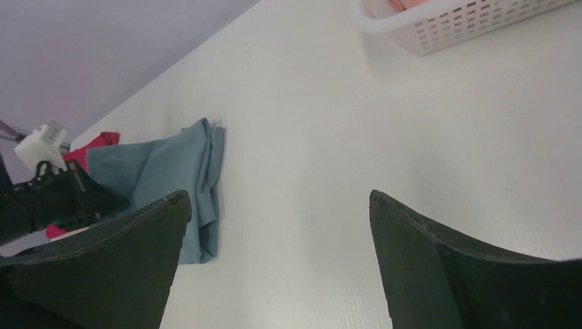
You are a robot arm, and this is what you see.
farther from camera (the surface at x=229, y=149 vs the surface at x=415, y=145): surface at x=229, y=149
3D distance between the surface at x=182, y=266 and the surface at x=349, y=152 (meters): 0.300
nearer of the surface at x=349, y=152 and the surface at x=182, y=266: surface at x=349, y=152
depth to the surface at x=162, y=264 (meters): 0.117
greater camera distance (the surface at x=385, y=110, the surface at x=556, y=75): surface at x=385, y=110
